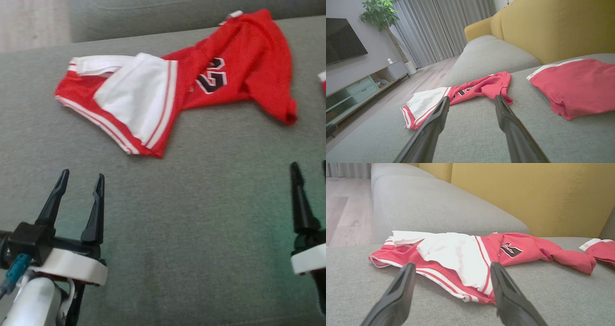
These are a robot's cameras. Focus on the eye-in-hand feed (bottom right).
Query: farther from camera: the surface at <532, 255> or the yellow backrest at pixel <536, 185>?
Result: For the surface at <532, 255> versus the yellow backrest at pixel <536, 185>, the deeper object is the yellow backrest at pixel <536, 185>.
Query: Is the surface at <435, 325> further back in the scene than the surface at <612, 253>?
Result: no
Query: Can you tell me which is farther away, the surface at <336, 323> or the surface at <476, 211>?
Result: Of the surface at <336, 323> and the surface at <476, 211>, the camera is farther from the surface at <476, 211>.
